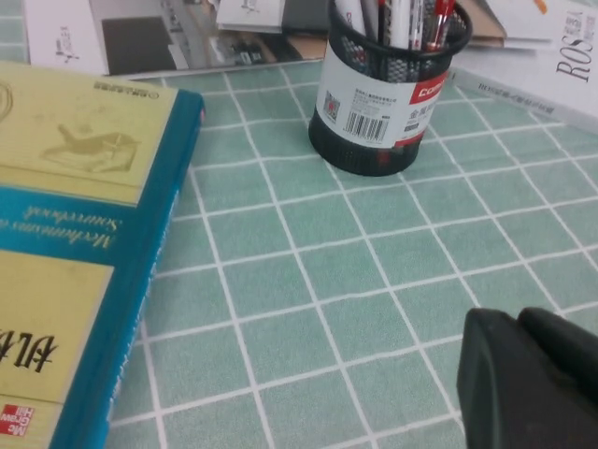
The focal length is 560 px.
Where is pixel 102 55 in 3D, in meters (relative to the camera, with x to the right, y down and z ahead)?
(-0.154, -0.143, 0.463)

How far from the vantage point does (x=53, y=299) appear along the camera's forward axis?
288mm

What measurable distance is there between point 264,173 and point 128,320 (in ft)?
0.515

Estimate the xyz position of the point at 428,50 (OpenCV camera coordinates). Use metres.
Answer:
(0.083, -0.111, 0.349)

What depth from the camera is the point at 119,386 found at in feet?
0.905

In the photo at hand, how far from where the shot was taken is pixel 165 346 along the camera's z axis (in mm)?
305

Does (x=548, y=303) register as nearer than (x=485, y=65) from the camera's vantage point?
Yes

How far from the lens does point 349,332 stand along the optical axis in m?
0.326

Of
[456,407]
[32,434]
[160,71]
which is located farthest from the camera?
[160,71]

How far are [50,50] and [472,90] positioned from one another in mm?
355

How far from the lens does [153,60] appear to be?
1.537 feet

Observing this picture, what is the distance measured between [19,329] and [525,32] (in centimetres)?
47.6

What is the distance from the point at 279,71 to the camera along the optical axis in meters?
0.488

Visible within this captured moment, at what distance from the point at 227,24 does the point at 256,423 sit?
361 millimetres

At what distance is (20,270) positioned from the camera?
0.296m

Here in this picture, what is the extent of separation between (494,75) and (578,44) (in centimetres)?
12.2

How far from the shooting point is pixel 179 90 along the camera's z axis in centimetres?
41.6

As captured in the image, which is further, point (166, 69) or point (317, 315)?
point (166, 69)

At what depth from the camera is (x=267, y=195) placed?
389 millimetres

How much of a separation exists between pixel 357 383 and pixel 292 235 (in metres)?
0.107

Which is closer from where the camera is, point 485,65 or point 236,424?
point 236,424

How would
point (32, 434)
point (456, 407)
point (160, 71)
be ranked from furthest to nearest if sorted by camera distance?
point (160, 71) → point (456, 407) → point (32, 434)

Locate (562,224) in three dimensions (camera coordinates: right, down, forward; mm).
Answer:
(192, -5, 406)
